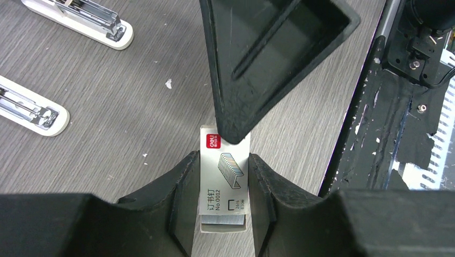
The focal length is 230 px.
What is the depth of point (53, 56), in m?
0.222
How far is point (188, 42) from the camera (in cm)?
24.9
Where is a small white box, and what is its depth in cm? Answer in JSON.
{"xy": [223, 196], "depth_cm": 13.7}
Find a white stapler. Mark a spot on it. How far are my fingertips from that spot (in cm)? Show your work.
Where the fingertips would meet: pixel (223, 157), depth ≈ 14.9 cm
White stapler: pixel (32, 111), depth ≈ 19.0 cm
Ahead = object depth − fingertip depth = 19.0 − 14.9 = 4.1 cm
Right of the fingertips ≈ -15.9 cm
Down from the fingertips ≈ -3.4 cm
Total distance = √(ahead² + right² + down²) = √(4.1² + (-15.9)² + (-3.4)²) = 16.8 cm
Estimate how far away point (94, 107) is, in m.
0.220
